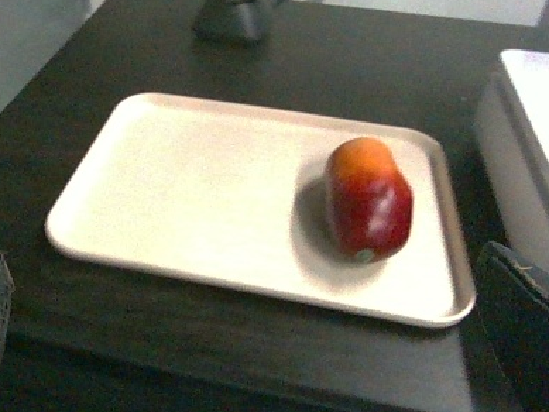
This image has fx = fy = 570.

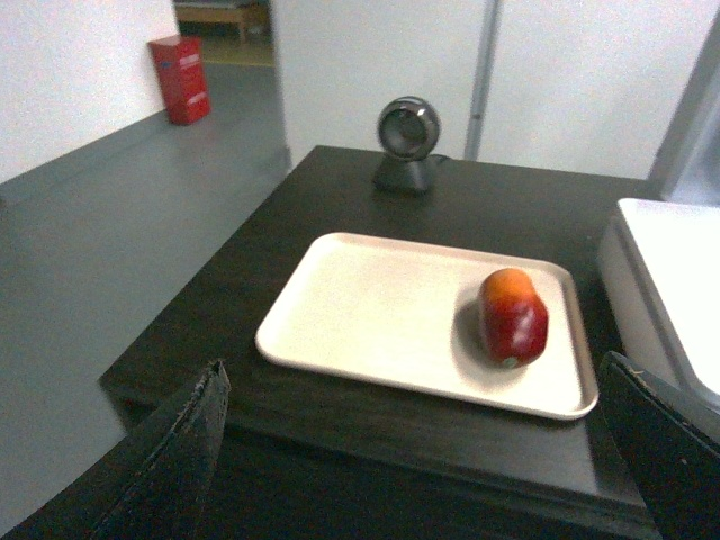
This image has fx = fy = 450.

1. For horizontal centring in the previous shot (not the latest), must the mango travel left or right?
left
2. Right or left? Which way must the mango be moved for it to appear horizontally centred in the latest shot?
left
